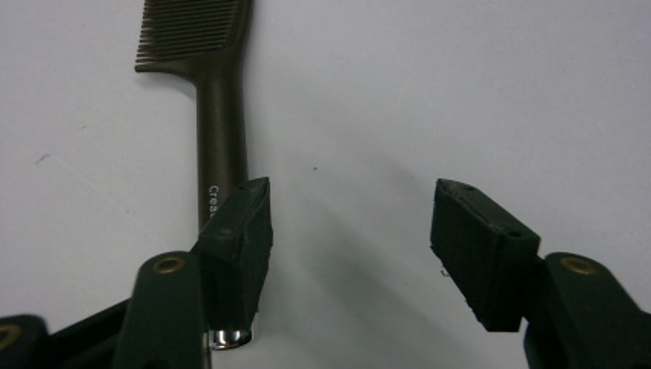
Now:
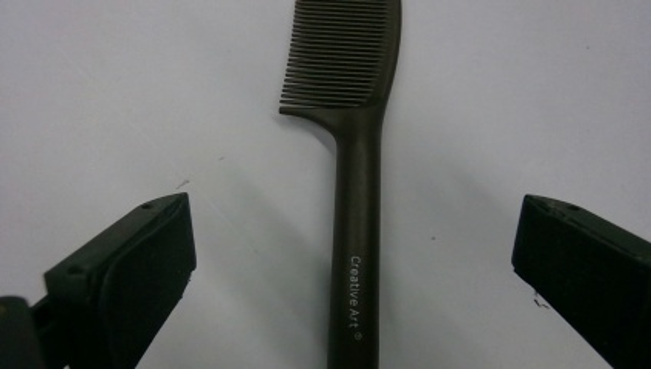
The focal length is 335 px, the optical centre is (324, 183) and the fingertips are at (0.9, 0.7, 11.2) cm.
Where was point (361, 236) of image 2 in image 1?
[220, 165]
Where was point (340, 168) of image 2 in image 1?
[198, 110]
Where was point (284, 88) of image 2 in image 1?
[140, 48]
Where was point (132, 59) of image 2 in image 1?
out of view
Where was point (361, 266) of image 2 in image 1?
[221, 193]
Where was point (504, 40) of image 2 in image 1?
out of view
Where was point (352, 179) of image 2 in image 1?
[209, 115]
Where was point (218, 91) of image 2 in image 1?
[74, 64]
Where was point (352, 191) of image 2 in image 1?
[209, 126]
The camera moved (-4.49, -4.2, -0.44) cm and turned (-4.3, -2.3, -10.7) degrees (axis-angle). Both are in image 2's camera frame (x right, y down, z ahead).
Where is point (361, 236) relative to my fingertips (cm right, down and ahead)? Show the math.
In image 1: (220, 165)
Lens distortion: small
Corrected for the turn = (220, 165) rotated by (4.3, 2.3, 10.7) degrees = (241, 122)
Shift in x = 241 - 361 = -120 px
Pixels from centre = 241 - 324 = -83 px
Depth = (focal length · move right - pixels from centre · move ahead) / shift = (335 · (-4.49) - (-83) · (-0.44)) / (-120) = (-1504.15 - 36.52) / (-120) = -1540.67 / (-120) = 12.8 cm
Right of the camera = (x - centre x) · depth / focal length = (361 - 324) · 12.8 / 335 = 1.4 cm
Down from the camera = (y - centre y) · depth / focal length = (236 - 183) · 12.8 / 335 = 2.0 cm
Offset = (right, down, depth) - fingertips = (1.4, 2.0, 12.8) - (0.9, 0.7, 11.2) = (0.5, 1.3, 1.6) cm
If I closed now, would that point be between the fingertips? maybe
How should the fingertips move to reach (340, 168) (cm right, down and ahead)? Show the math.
In image 1: (198, 110)
Lens distortion: small
Corrected for the turn = (198, 110) rotated by (4.3, 2.3, 10.7) degrees = (229, 63)
Shift in x = 229 - 340 = -111 px
Pixels from centre = 229 - 324 = -95 px
Depth = (focal length · move right - pixels from centre · move ahead) / shift = (335 · (-4.49) - (-95) · (-0.44)) / (-111) = (-1504.15 - 41.8) / (-111) = -1545.95 / (-111) = 13.9 cm
Right of the camera = (x - centre x) · depth / focal length = (340 - 324) · 13.9 / 335 = 0.7 cm
Down from the camera = (y - centre y) · depth / focal length = (168 - 183) · 13.9 / 335 = -0.6 cm
Offset = (right, down, depth) - fingertips = (0.7, -0.6, 13.9) - (0.9, 0.7, 11.2) = (-0.2, -1.3, 2.7) cm
If I closed now, would that point be between the fingertips? no
